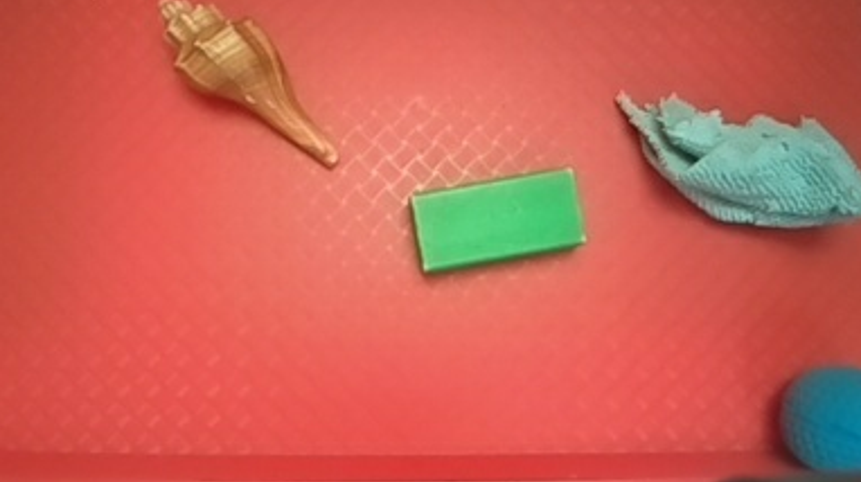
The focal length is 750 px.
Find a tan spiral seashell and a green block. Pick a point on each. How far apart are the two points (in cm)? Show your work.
Tan spiral seashell: at (242, 75), depth ≈ 27.4 cm
Green block: at (501, 219), depth ≈ 27.8 cm
Difference across the image ≈ 11.0 cm
Depth difference = 27.8 - 27.4 = 0.4 cm
Straight-line distance = sqrt(difference across the image^2 + depth difference^2) = sqrt(11.0^2 + 0.4^2) = 11.0 cm
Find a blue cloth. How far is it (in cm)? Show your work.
Location: (753, 163)
Edge pixels: (736, 224), (753, 117)
Span in the image = sqrt((753 - 736)^2 + (224 - 117)^2) = 108 px
Real span ≈ 4.1 cm
Distance from the camera = focal length * real span / span in the image = 750 * 4.1 / 108 = 28.5 cm
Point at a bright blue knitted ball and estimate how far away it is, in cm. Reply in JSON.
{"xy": [841, 415], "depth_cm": 25.4}
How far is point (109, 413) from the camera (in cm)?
28.4
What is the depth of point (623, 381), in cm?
28.8
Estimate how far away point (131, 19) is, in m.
0.294
